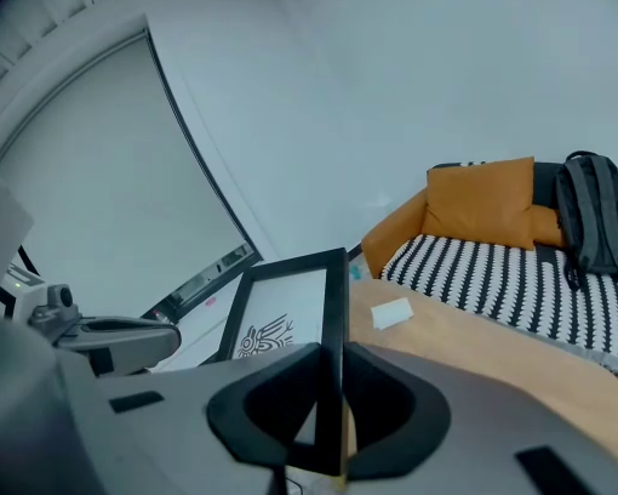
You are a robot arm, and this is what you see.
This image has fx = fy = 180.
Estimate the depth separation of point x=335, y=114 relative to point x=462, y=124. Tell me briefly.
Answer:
Close to 65 cm.
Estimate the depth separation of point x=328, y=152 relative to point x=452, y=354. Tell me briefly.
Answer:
Close to 103 cm.
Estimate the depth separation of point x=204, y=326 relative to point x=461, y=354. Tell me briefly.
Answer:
Close to 92 cm.
